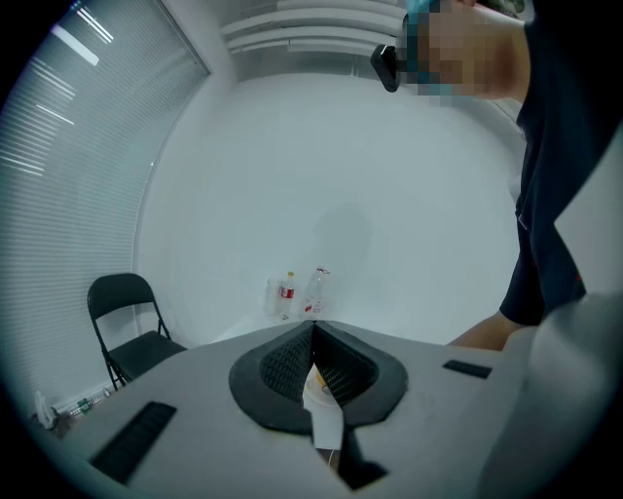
Query: Estimate the distance that separates the spot at (399, 211) and the spot at (315, 140). Give it in centimeters.
Result: 64.5 centimetres
Query: From where this photo was taken, how far away is the spot at (204, 291)? Give it in centimeters.
Result: 81.0 centimetres
Query: Can you tell how far the spot at (399, 211) is from the camera? Give it in centimeters.
Result: 71.4 centimetres
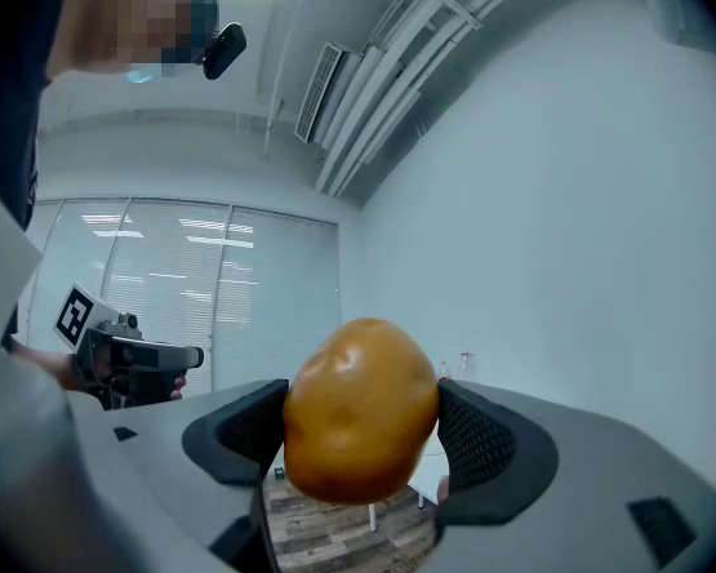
Query: Estimate the distance that separates the spot at (511, 127) and the spot at (453, 211). Give it in centimeters.
Result: 58.9 centimetres
Query: From where this photo was taken, how far away is the spot at (511, 127)? Give it in centimeters.
Result: 68.0 centimetres
Query: Can you tell how far the spot at (235, 305) is from the camera? Give it in centimeters.
Result: 152.4 centimetres
